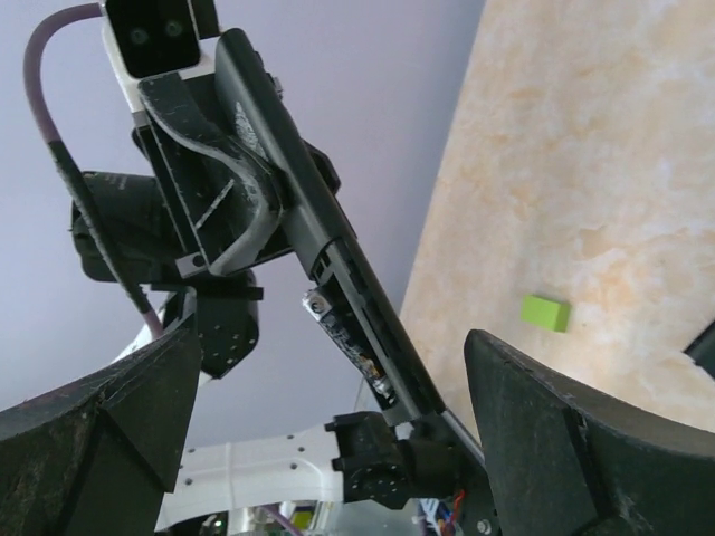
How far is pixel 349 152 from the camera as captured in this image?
0.73 m

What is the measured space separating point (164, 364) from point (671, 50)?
1.436 ft

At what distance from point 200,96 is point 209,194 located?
0.05 meters

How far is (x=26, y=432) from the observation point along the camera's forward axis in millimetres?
68

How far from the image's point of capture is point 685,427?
0.268 ft

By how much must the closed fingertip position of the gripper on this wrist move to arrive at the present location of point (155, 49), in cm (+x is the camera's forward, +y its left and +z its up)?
(9.9, 9.6, 13.5)

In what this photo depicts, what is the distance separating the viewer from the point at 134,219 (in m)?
0.29

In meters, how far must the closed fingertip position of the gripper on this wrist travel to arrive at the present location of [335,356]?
0.69

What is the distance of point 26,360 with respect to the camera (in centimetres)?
67.9

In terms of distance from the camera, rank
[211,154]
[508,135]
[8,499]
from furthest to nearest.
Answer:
[508,135] > [211,154] > [8,499]

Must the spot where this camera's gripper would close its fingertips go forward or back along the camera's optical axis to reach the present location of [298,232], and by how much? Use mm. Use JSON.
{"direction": "forward", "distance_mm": 21}

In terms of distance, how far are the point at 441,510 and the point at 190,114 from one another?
521mm

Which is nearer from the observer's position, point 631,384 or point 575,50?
point 631,384

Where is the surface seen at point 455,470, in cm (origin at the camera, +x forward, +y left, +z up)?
(52.6, -10.6, -22.1)

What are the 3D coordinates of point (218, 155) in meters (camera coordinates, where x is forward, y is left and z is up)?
(0.185, 0.054, 0.043)

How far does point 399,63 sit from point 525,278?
393 mm

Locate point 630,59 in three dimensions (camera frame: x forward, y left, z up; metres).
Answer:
(0.417, -0.233, 0.178)

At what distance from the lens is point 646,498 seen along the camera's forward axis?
63 millimetres

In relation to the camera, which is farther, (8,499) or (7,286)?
(7,286)

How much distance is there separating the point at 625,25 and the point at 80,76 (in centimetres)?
61.3

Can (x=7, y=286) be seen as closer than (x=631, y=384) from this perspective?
No

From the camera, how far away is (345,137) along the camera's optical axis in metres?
0.72

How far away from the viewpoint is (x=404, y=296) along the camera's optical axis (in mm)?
756

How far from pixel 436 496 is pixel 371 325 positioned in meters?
0.45

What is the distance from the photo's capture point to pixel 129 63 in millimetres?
242

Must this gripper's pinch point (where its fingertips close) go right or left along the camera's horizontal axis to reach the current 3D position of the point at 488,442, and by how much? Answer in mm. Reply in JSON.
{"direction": "right", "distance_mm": 42}

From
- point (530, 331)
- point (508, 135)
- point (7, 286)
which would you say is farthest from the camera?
point (7, 286)
